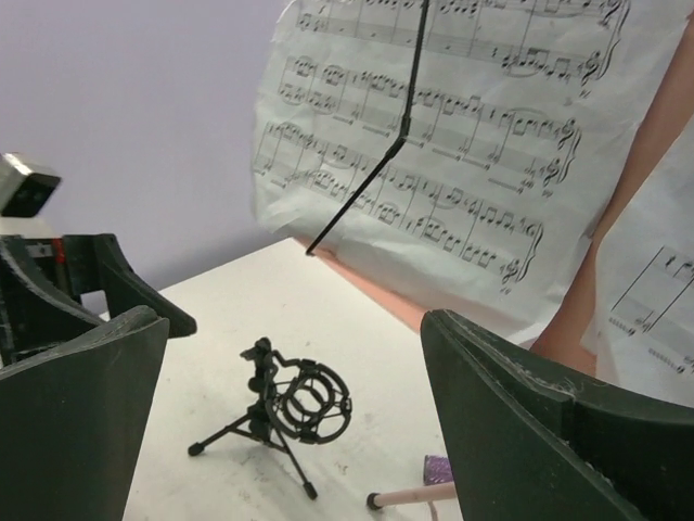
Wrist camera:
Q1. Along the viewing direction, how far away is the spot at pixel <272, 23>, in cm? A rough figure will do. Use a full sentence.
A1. The depth of the spot at pixel <272, 23> is 89cm.

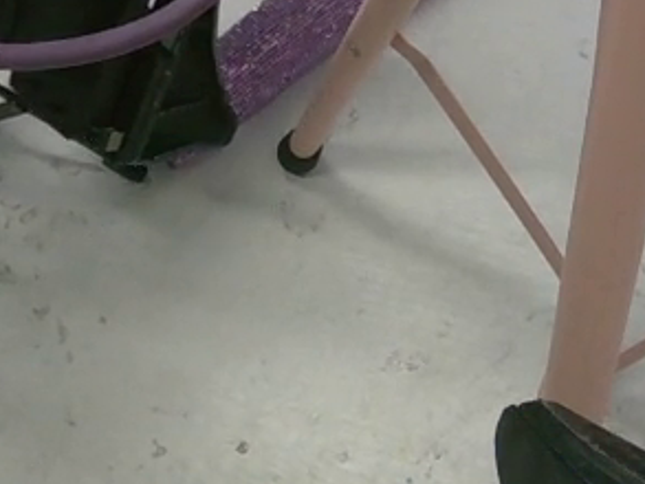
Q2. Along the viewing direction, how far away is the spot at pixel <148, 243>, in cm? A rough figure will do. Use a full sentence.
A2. The depth of the spot at pixel <148, 243> is 45cm.

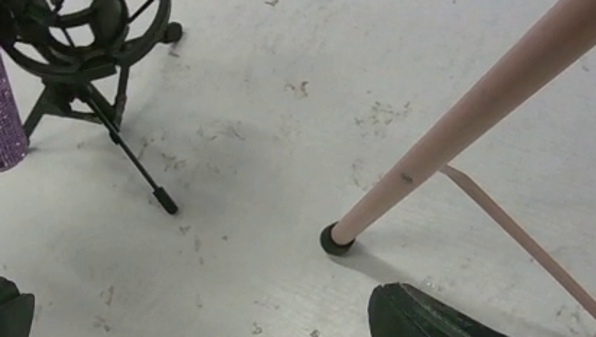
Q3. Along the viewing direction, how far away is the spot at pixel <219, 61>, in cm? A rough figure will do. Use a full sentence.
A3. The depth of the spot at pixel <219, 61> is 52cm.

